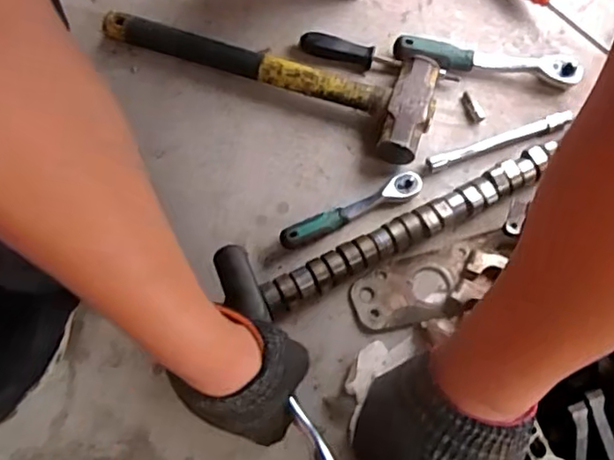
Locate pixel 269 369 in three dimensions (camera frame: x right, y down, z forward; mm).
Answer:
(-24, 91, 387)

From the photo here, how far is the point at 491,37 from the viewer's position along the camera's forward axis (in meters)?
0.69

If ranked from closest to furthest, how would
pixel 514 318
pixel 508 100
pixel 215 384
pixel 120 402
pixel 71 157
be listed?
pixel 71 157, pixel 514 318, pixel 215 384, pixel 120 402, pixel 508 100

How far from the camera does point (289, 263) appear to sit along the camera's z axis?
57.7 cm

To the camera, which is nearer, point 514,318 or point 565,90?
point 514,318

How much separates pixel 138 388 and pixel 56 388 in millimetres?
72

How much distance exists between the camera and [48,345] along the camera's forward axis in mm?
506

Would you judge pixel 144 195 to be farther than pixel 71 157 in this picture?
Yes

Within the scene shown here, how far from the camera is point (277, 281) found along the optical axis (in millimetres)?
543

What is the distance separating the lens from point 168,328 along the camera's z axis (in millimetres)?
326

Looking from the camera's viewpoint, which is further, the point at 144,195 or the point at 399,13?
the point at 399,13

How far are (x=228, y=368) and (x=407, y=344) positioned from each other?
236 mm

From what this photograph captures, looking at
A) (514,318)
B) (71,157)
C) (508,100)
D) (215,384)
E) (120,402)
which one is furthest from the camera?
(508,100)

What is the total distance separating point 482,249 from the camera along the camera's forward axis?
597 mm

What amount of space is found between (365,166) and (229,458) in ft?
1.02

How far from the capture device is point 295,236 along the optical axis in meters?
0.57

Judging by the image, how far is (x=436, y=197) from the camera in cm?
61.3

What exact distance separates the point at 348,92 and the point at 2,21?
1.395ft

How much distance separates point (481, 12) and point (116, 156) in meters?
0.55

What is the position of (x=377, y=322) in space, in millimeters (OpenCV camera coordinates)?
(66, 87, 561)

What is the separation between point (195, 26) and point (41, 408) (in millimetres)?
427

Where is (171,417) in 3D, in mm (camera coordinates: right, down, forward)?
(-121, 167, 531)

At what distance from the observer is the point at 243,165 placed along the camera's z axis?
61.4cm
